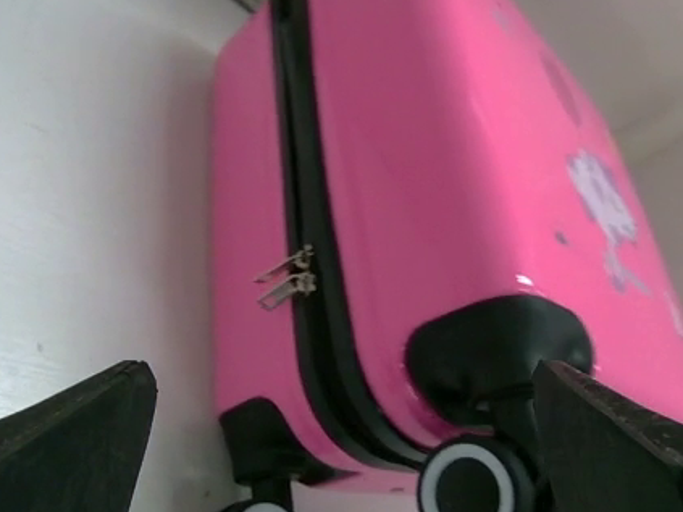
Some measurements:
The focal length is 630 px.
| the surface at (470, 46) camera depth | 37.3 centimeters. |
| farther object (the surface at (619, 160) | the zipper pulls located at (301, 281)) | The surface at (619, 160). |
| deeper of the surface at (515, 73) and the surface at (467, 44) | The surface at (515, 73). |
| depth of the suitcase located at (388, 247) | 33.9 centimeters. |
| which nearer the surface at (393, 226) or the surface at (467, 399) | The surface at (467, 399). |
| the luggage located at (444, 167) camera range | 33.3 centimeters. |
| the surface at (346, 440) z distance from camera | 33.8 centimeters. |
